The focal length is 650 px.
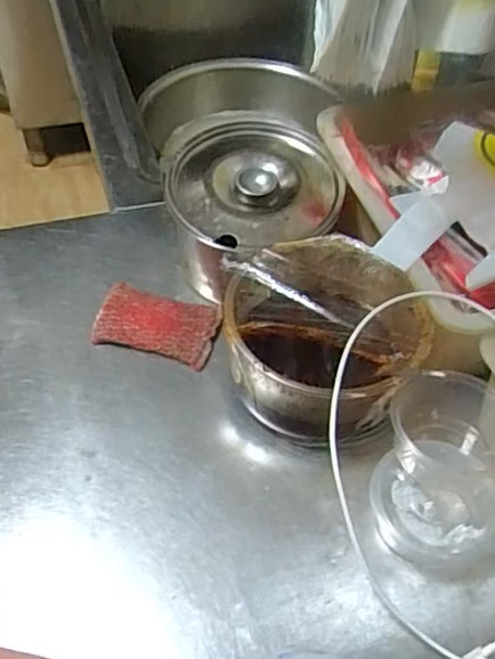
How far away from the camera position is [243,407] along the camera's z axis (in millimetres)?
600

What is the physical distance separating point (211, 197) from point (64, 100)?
1475mm

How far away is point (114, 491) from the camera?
54.5cm

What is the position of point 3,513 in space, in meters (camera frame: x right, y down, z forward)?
(-0.201, 0.153, 0.528)

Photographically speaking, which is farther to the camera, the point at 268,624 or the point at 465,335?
the point at 465,335

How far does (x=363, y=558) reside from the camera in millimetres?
518

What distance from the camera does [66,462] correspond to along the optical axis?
56.2cm

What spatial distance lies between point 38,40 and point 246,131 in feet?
4.430

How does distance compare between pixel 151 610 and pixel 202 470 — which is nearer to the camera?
pixel 151 610

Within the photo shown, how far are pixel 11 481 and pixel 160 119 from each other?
2.563ft

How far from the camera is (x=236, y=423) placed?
0.592 m

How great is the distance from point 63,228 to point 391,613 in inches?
21.04

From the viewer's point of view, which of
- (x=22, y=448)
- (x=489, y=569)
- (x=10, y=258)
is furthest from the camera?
(x=10, y=258)

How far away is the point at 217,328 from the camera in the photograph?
2.154ft

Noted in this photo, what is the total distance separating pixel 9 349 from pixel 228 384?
0.719 ft

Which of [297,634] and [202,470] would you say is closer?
[297,634]

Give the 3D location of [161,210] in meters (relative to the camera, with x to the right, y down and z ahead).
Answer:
(-0.100, -0.137, 0.772)

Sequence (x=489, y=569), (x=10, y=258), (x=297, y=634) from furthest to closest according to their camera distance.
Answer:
(x=10, y=258)
(x=489, y=569)
(x=297, y=634)

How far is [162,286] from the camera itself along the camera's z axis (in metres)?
0.702

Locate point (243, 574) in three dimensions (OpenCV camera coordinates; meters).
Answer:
(-0.003, 0.195, 0.501)

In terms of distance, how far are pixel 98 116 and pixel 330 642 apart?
0.752m

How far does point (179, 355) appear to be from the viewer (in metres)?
0.638

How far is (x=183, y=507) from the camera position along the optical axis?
536 mm
